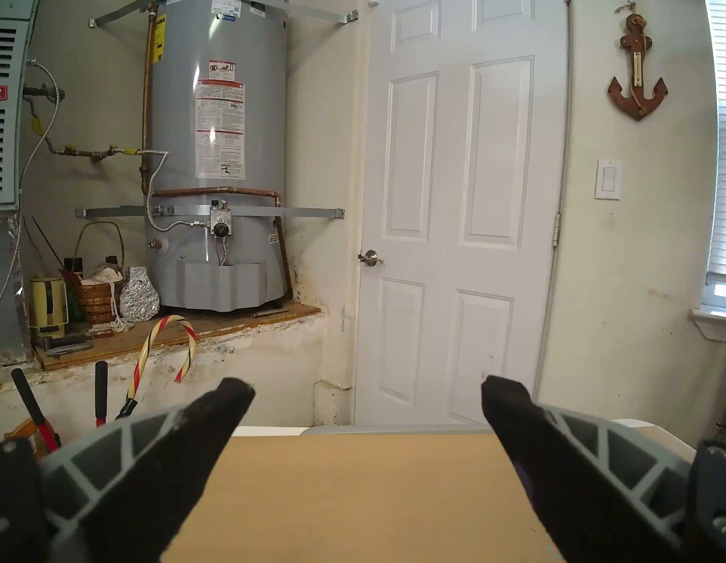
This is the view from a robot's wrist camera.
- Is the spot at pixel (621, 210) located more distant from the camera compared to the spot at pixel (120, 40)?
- no
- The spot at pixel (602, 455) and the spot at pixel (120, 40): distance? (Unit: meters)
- approx 2.24m
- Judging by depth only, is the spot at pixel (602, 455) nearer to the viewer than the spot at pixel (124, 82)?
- yes
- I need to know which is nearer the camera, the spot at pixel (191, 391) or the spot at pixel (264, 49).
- The spot at pixel (191, 391), by the look of it.
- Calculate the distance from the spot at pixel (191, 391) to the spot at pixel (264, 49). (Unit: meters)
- Looks like 1.41m.
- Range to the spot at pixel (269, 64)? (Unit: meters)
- Around 1.55m.
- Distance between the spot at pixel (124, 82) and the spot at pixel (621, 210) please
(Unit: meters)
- I get 2.08m.
